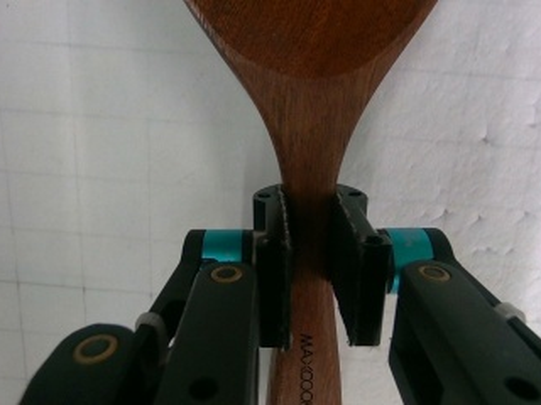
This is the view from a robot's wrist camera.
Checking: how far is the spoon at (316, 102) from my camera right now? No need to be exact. It's roughly 3 in from the lens.
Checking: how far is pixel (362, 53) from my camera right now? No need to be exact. It's roughly 3 in from the lens.
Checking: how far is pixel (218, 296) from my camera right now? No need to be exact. It's roughly 2 in from the lens.
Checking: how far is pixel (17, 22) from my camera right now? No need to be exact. It's roughly 4 in from the lens.
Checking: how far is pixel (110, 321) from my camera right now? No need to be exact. It's roughly 5 in from the lens.
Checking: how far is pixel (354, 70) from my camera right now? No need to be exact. It's roughly 3 in from the lens.
